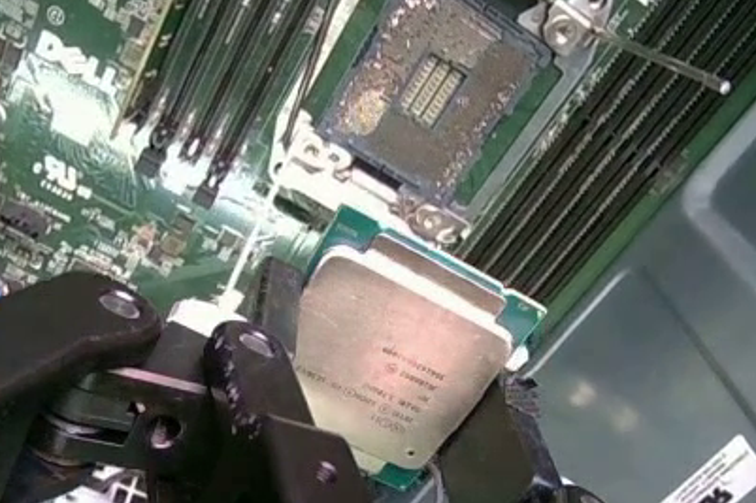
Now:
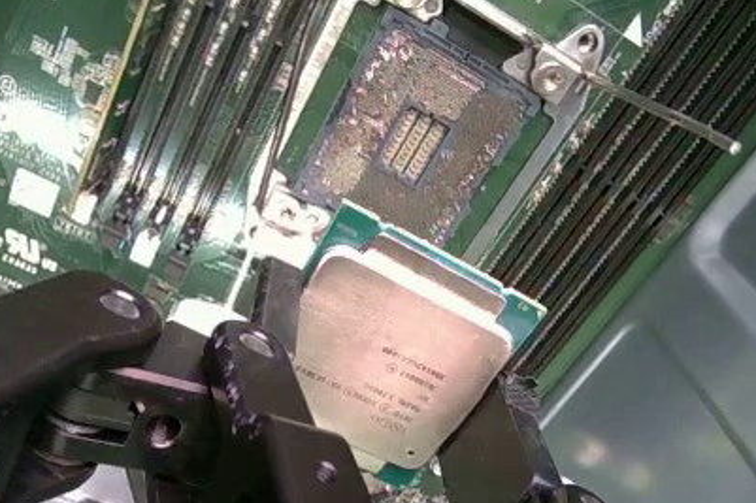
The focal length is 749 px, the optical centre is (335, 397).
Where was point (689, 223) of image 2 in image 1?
[683, 176]
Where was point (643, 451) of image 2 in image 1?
[631, 382]
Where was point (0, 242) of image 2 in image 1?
[40, 167]
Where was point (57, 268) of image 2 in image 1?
[92, 196]
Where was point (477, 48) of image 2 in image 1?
[495, 0]
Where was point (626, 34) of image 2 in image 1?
out of view
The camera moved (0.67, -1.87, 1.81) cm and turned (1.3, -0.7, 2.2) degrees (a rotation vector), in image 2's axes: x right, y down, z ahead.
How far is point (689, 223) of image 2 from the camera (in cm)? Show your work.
In image 1: (683, 176)
Lens distortion: small
With the camera's turn undone = (683, 176) rotated by (-1.3, 0.7, -2.2) degrees = (683, 180)
Parallax in y = 180 - 223 = -43 px
Pixels from centre = 180 - 397 = -217 px
Depth = (focal length * move down - pixels from centre * move ahead) / parallax = (749 * (-1.87) - (-217) * 1.81) / (-43) = (-1400.63 - (-392.77)) / (-43) = -1007.86 / (-43) = 23.4 cm
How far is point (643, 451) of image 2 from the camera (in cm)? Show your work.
In image 1: (631, 382)
Lens distortion: small
With the camera's turn undone = (631, 382) rotated by (-1.3, 0.7, -2.2) degrees = (641, 387)
Parallax in y = 387 - 451 = -64 px
Pixels from centre = 387 - 397 = -10 px
Depth = (focal length * move down - pixels from centre * move ahead) / parallax = (749 * (-1.87) - (-10) * 1.81) / (-64) = (-1400.63 - (-18.1)) / (-64) = -1382.53 / (-64) = 21.6 cm
